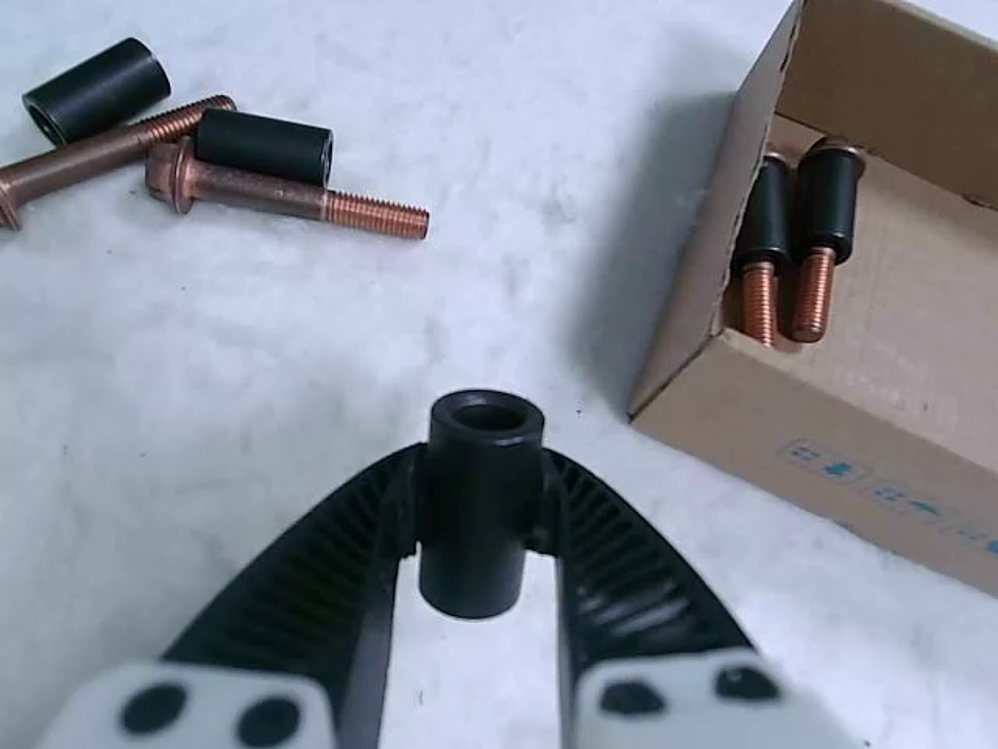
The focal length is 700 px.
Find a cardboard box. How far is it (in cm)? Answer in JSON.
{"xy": [827, 423], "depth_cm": 15.0}
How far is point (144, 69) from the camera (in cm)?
19.1
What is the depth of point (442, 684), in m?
0.152
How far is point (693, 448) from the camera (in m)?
0.182
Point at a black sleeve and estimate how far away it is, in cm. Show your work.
Position in the image: (481, 500)
Opposite edges: (473, 620), (487, 391)
Span in pixels = √((487 − 473)² + (620 − 391)²) = 229 px
True span ≈ 4.2 cm
Distance from the camera = focal length × true span / span in pixels = 700 × 4.2 / 229 = 12.8 cm
